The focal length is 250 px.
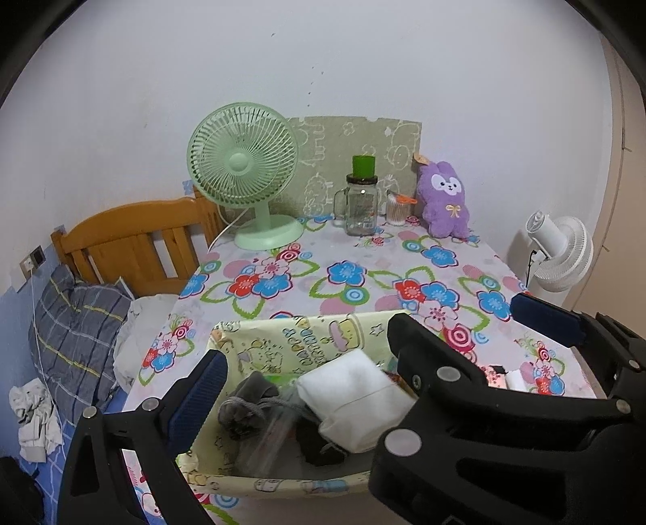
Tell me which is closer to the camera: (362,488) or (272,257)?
(362,488)

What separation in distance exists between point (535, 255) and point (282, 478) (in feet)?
2.953

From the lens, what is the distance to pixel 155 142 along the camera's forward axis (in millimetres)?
518

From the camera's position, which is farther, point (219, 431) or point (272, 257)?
point (272, 257)

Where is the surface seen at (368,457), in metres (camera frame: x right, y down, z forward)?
(0.042, 0.173, 0.199)

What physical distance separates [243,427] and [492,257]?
0.610 m

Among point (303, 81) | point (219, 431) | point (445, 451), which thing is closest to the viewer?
point (445, 451)

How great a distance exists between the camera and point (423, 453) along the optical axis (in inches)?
1.46

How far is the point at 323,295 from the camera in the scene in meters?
0.414

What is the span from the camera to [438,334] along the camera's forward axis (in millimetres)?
333

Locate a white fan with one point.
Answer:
(561, 255)

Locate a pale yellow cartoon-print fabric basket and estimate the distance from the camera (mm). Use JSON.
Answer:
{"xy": [283, 343], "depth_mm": 240}

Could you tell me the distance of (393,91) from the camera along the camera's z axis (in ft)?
1.602

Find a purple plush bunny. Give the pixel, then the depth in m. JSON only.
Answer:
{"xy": [444, 202], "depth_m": 0.551}

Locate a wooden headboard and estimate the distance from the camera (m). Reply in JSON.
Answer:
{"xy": [133, 242], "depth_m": 0.673}

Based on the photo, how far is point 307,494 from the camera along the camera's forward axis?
110mm

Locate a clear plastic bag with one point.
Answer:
(271, 436)

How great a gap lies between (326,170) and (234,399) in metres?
0.605

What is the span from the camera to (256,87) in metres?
0.473

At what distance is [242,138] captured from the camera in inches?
14.45

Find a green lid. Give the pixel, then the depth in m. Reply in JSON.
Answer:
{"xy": [364, 165], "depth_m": 0.499}

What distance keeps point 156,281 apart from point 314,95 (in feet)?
2.674

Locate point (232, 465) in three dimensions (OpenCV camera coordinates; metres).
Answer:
(-0.085, 0.166, 0.170)
